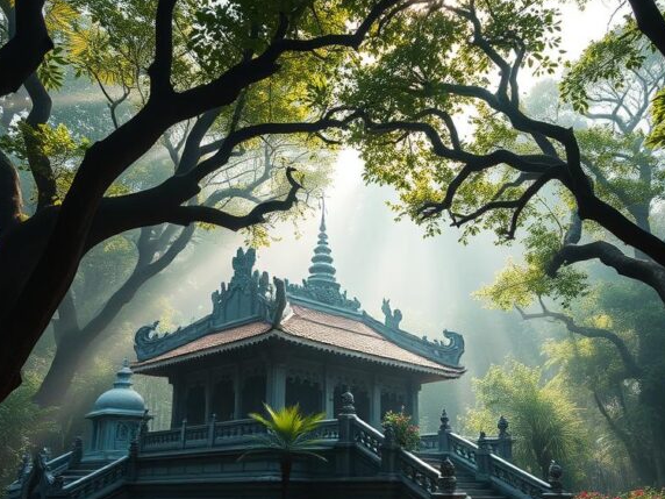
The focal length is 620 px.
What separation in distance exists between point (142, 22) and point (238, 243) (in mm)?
37948

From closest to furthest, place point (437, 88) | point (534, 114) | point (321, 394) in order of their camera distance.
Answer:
1. point (437, 88)
2. point (321, 394)
3. point (534, 114)

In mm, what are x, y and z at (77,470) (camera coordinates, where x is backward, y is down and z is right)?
(-23596, 8440, -9734)

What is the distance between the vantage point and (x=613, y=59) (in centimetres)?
1188

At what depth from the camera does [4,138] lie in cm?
1059

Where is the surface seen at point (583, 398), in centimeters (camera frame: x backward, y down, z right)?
(-3213, 783, 1316)

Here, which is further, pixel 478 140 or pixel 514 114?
pixel 478 140

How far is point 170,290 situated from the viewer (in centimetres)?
5015

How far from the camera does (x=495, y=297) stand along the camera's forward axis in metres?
16.8

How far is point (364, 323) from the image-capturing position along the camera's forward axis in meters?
25.1

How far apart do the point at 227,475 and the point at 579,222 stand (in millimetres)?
12152

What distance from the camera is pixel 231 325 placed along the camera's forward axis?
22728 mm

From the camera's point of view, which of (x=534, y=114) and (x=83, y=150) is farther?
(x=534, y=114)

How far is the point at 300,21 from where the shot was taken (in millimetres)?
10691

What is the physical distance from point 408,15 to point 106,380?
35562mm

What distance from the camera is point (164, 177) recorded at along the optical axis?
4592 cm

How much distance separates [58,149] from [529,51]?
878cm

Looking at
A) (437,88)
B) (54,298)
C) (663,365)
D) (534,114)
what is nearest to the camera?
(54,298)

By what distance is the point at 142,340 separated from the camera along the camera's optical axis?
80.6 ft

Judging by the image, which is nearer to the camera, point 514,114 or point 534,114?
point 514,114

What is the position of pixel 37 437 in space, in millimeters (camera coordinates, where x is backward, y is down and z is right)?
(-35931, 10924, -17053)

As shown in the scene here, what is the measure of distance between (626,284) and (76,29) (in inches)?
1062

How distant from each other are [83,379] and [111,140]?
37.2m
